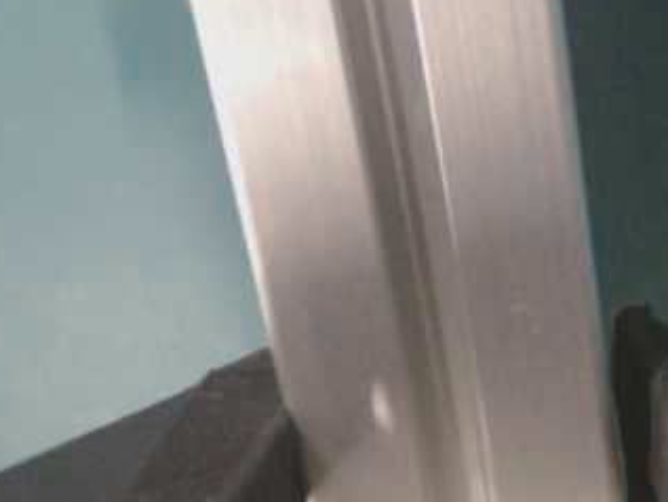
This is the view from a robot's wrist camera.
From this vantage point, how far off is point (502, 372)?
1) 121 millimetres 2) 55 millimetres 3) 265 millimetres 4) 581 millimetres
1
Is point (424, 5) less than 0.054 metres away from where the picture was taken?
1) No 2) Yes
1
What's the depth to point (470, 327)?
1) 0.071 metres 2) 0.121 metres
2
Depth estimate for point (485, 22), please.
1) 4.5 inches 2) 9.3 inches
1
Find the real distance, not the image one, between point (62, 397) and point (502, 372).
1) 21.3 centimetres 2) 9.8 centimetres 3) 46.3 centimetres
2
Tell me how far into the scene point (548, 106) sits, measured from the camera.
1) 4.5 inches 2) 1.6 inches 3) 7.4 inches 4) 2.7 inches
1
